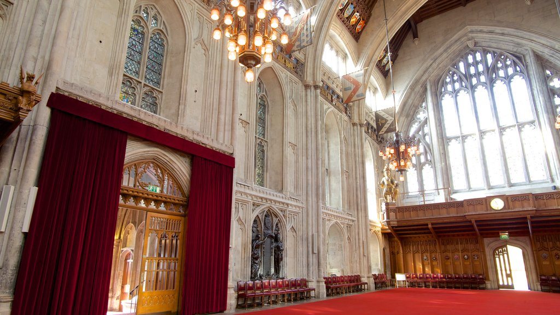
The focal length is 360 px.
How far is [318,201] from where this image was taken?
43.8ft

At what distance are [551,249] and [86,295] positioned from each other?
1791 cm

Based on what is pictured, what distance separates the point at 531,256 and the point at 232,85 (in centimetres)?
1517

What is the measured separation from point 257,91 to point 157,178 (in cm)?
616

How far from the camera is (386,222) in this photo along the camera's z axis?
17.9 metres

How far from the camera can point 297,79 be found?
1427 cm

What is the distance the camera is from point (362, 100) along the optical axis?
18.5 meters

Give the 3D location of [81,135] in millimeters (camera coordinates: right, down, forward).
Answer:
(-3559, -387, 6383)

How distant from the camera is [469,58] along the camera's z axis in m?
21.5

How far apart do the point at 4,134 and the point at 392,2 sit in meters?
18.3

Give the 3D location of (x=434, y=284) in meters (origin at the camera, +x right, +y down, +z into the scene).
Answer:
(7.43, 6.09, 17.14)

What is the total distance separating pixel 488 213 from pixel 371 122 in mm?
8075

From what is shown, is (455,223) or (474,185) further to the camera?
(474,185)

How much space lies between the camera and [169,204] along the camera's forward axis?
8.23 m

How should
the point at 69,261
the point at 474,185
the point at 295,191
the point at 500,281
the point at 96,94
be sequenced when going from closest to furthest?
the point at 69,261
the point at 96,94
the point at 295,191
the point at 500,281
the point at 474,185

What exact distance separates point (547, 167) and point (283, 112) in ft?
45.9

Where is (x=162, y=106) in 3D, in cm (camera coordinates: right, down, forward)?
(-303, -131, 921)

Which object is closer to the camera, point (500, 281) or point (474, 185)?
point (500, 281)

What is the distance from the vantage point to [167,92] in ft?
30.5

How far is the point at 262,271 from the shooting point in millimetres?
11023

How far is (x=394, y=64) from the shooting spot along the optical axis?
2350cm

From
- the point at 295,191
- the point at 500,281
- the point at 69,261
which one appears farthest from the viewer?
the point at 500,281

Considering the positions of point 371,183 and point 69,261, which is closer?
point 69,261
